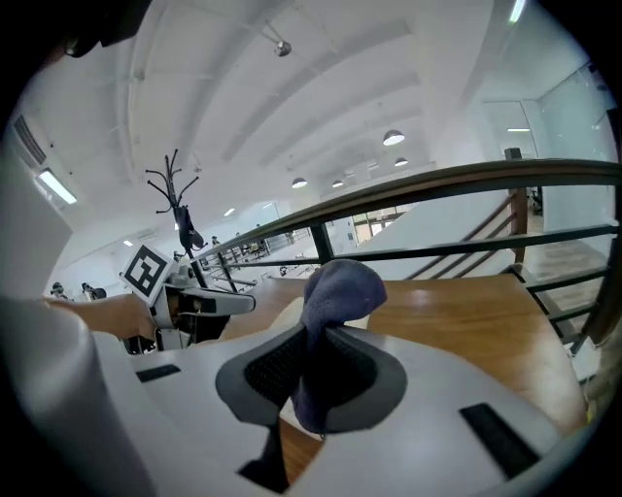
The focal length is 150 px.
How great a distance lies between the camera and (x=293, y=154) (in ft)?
17.534

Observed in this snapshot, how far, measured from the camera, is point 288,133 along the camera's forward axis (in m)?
4.086

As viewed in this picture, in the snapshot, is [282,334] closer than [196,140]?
Yes

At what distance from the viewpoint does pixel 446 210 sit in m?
1.388

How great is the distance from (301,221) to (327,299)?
1.755 ft

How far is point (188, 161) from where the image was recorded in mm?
3278

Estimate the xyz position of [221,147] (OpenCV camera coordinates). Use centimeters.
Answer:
(-281.3, -327.3, 351.4)

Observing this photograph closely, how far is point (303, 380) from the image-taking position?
3.71 inches

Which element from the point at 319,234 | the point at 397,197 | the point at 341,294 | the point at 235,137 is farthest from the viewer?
the point at 235,137

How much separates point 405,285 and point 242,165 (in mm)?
6367

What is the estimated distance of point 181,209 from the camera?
77.2 centimetres

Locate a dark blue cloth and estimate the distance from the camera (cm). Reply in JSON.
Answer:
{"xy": [343, 282], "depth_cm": 11.0}

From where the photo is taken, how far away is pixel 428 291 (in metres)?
0.306

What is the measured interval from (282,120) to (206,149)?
241.5cm

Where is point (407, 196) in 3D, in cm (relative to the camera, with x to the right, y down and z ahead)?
(27.0, -16.0, 35.8)

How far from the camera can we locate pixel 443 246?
36.3cm

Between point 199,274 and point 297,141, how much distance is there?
5.682 metres

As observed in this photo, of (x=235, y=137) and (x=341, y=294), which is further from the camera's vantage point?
(x=235, y=137)
